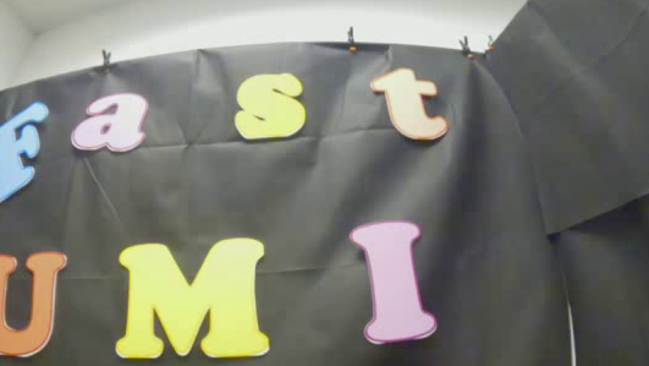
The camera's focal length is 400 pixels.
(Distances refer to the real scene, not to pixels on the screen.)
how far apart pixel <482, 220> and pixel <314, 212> Somewhere around 44.2 cm.
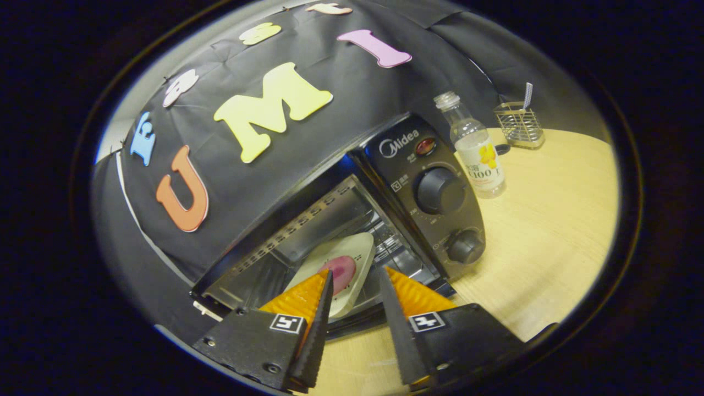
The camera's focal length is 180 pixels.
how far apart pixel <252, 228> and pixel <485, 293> Somewhere around 24.6 cm.
